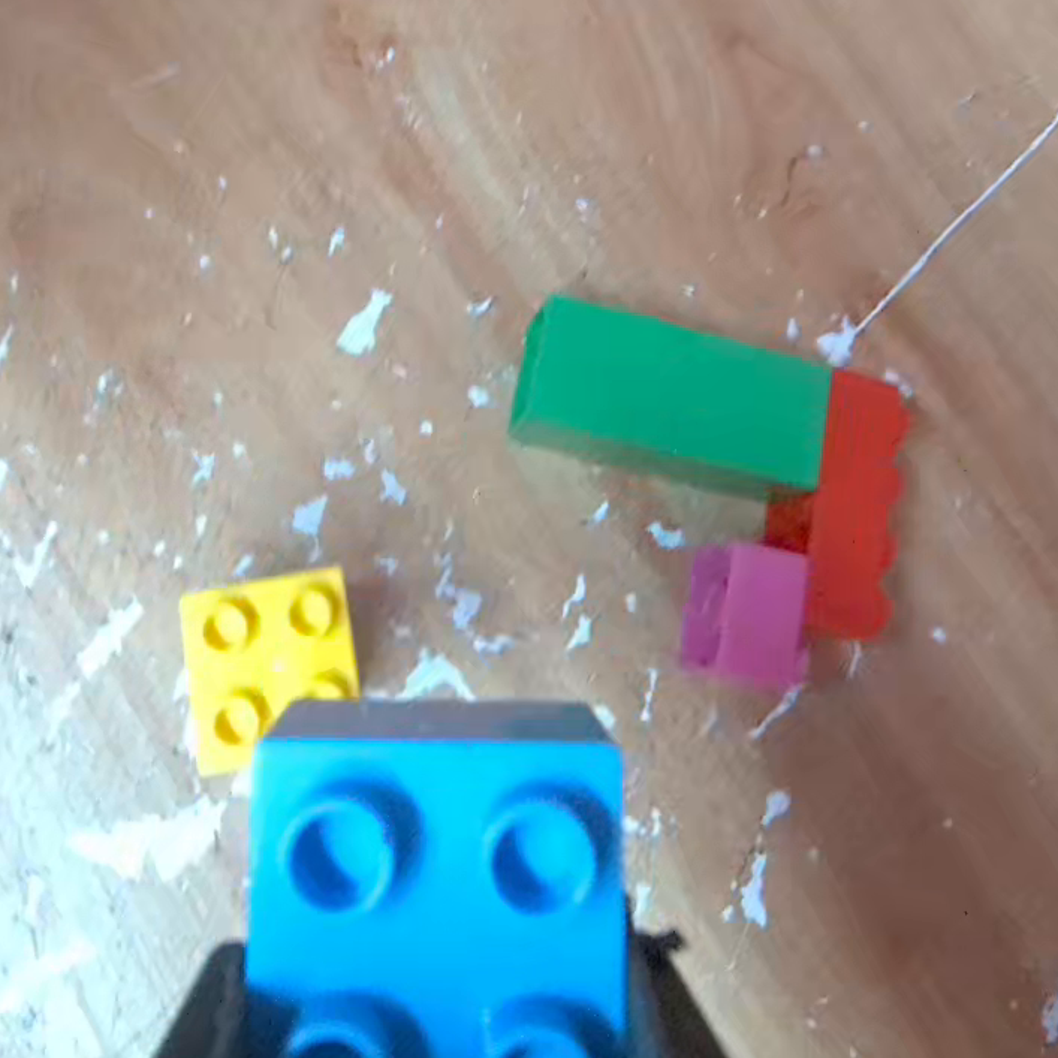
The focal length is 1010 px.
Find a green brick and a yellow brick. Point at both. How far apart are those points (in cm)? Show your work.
Green brick: pixel (651, 397), depth ≈ 26.0 cm
Yellow brick: pixel (262, 635), depth ≈ 23.6 cm
Difference across the image ≈ 11.0 cm
Depth difference = 26.0 - 23.6 = 2.4 cm
Straight-line distance = sqrt(difference across the image^2 + depth difference^2) = sqrt(11.0^2 + 2.4^2) = 11.3 cm
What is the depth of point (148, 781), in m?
0.257
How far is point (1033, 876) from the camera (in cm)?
27.8
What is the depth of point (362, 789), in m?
0.083
